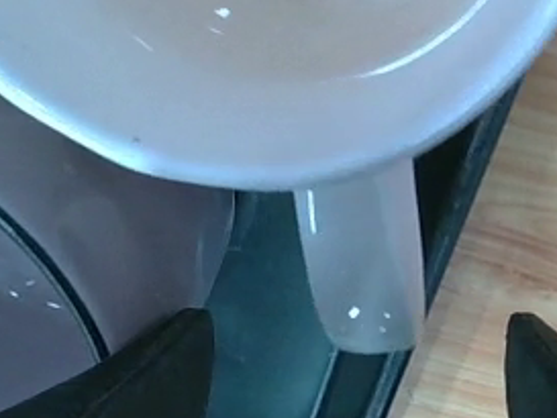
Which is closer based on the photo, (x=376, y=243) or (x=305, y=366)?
(x=376, y=243)

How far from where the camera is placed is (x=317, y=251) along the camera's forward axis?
0.12m

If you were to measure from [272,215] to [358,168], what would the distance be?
4.10 inches

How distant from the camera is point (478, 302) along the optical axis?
0.20 m

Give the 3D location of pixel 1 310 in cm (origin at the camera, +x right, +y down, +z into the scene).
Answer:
(-6.7, 2.5, 20.4)

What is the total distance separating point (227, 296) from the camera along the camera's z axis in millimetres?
216

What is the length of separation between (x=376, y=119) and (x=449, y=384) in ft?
0.44

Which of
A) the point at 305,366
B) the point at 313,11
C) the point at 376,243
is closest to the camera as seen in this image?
the point at 376,243

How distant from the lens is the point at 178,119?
0.11 metres

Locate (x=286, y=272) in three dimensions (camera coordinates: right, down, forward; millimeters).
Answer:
(3, 17, 209)

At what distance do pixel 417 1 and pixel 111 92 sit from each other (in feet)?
0.28

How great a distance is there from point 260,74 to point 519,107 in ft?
0.27

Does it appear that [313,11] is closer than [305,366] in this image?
Yes

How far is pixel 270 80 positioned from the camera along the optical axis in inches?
4.73

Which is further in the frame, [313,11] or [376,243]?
[313,11]

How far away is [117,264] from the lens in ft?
0.45

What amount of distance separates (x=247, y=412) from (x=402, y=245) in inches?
5.07

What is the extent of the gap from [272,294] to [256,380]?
0.03 metres

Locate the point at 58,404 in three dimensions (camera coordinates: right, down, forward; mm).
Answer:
(-27, 24, 101)

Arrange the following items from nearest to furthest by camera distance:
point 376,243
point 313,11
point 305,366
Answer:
1. point 376,243
2. point 313,11
3. point 305,366

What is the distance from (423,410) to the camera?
0.22 m

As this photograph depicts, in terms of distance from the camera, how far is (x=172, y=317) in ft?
0.47

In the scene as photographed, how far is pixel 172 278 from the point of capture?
157 millimetres
